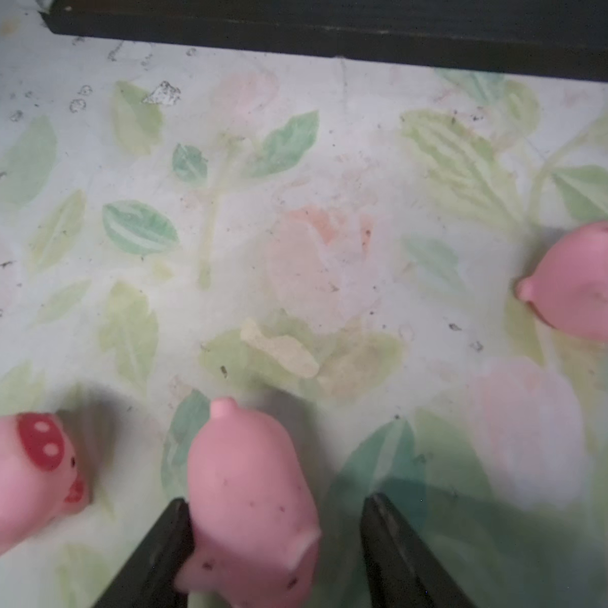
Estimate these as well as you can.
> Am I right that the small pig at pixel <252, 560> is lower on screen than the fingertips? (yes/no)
yes
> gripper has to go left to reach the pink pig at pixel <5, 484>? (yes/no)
yes
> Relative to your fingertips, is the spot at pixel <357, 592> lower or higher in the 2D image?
lower
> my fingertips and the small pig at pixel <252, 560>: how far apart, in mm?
about 21mm
